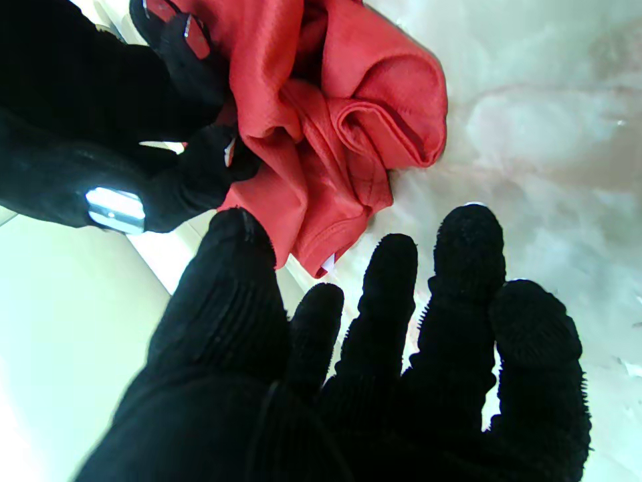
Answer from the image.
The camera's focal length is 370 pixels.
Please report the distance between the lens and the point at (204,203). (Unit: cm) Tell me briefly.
Its depth is about 14.5 cm.
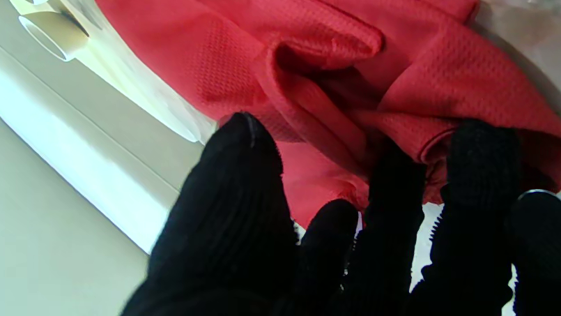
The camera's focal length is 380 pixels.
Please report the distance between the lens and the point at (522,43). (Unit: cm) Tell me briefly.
Its depth is about 9.1 cm.
